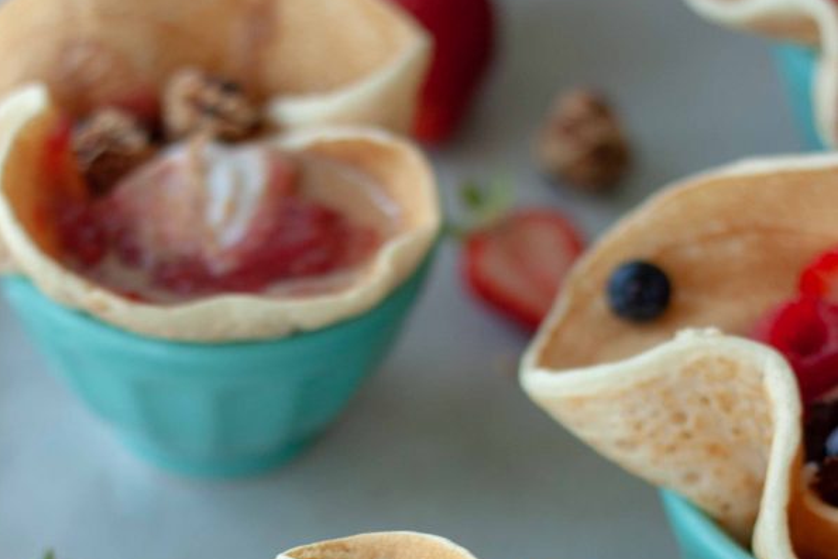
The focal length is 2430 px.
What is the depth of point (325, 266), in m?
0.55
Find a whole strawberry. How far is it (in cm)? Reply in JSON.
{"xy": [449, 30], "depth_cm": 66.0}
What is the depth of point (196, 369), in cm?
53.1
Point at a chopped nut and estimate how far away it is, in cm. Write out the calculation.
Pixel: (583, 143)
Opposite edges: (562, 93), (603, 189)
Apparent size = √((603 − 562)² + (189 − 93)²) = 104 px
Actual size ≈ 2.8 cm
Depth = focal length × actual size ÷ apparent size = 2430 × 2.8 ÷ 104 = 65.4 cm
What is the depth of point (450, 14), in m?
0.66
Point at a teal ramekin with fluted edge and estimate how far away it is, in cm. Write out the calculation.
Pixel: (213, 380)
Opposite edges: (51, 367), (363, 380)
Apparent size = √((363 − 51)² + (380 − 367)²) = 312 px
Actual size ≈ 7.0 cm
Depth = focal length × actual size ÷ apparent size = 2430 × 7.0 ÷ 312 = 54.5 cm
